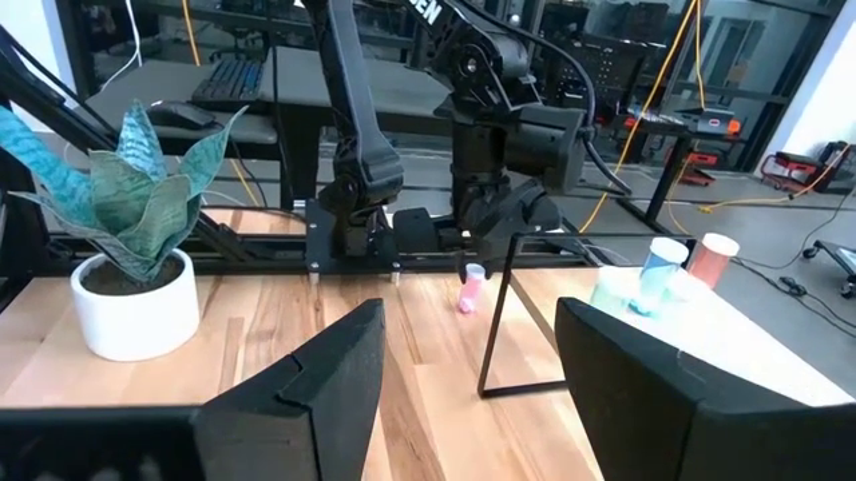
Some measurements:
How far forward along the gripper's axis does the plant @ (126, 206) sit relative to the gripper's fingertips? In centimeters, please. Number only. 23.8
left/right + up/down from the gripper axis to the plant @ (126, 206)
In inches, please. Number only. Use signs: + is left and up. (+10.3, -1.6)
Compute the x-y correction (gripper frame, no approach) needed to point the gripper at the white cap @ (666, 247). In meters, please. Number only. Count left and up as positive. (-0.173, -0.072)
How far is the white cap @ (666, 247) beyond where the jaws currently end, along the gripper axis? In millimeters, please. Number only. 226
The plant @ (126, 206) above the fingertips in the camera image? yes
